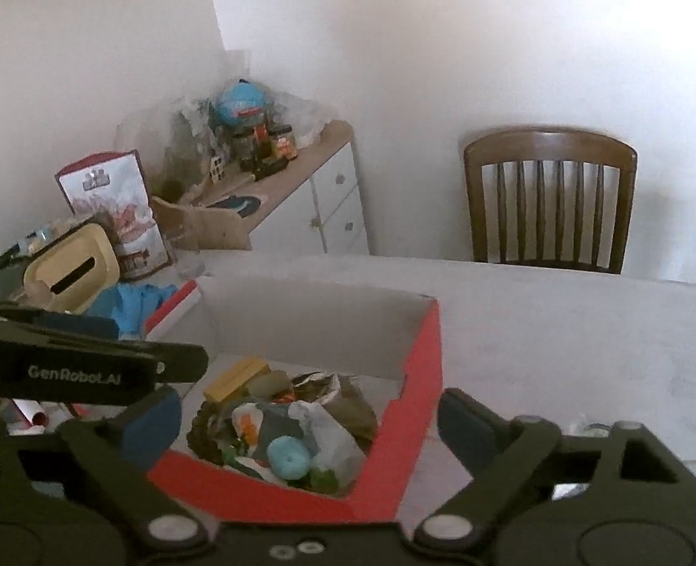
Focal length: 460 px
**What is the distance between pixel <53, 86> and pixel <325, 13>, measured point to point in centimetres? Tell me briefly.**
71.5 centimetres

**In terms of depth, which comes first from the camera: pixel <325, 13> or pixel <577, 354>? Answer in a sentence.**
The closer one is pixel <577, 354>.

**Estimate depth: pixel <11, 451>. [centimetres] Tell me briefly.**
Maybe 6.4 centimetres.

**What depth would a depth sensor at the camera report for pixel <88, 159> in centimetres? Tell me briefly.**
Around 66.2 centimetres.

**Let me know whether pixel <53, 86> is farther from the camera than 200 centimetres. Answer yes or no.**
no

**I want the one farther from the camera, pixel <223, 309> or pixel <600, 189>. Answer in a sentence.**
It would be pixel <600, 189>.

